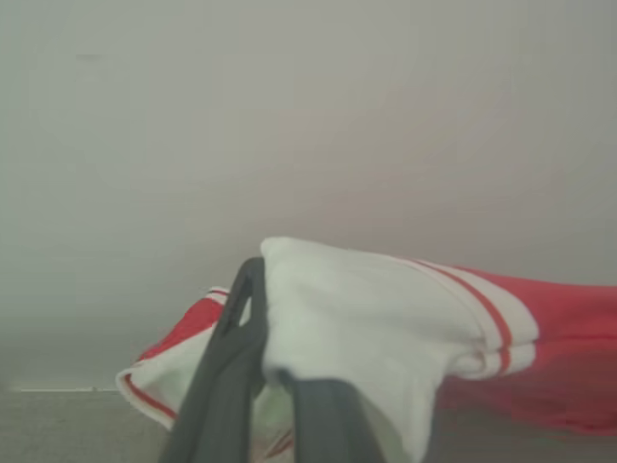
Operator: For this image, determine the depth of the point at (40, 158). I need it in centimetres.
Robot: 30.8 centimetres
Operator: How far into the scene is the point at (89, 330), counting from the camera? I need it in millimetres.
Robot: 377 millimetres
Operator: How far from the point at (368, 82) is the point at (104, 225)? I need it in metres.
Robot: 0.239 metres
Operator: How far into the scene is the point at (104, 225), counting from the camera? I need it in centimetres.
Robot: 34.0 centimetres
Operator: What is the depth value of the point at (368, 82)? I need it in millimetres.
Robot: 300 millimetres
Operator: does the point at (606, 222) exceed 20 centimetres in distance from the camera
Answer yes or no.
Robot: yes
